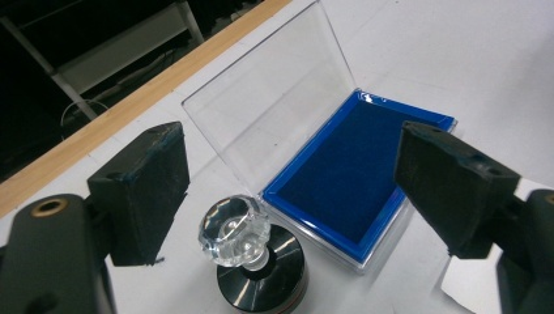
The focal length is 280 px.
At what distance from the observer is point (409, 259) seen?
0.168 m

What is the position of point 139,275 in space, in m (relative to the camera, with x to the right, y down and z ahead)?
(-0.098, 0.085, 0.200)

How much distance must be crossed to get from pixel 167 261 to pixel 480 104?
277mm

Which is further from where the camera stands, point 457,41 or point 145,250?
point 457,41

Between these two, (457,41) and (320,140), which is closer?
(320,140)

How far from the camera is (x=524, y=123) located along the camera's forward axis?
21.2 cm

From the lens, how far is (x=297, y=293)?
15.6 cm

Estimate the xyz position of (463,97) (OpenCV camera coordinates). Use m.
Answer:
(0.162, -0.051, 0.242)

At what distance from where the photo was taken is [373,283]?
164 millimetres

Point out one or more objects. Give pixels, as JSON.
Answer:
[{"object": "stamp", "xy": [251, 259]}]

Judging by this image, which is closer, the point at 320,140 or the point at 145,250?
the point at 145,250

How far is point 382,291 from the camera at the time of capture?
0.161 metres

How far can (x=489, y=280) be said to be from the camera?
15.2cm

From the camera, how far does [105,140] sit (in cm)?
34.8

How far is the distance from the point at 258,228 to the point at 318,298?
7.1cm

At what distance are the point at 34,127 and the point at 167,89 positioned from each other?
54.19 inches

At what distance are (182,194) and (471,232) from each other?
0.289 ft

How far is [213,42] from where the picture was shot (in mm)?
454
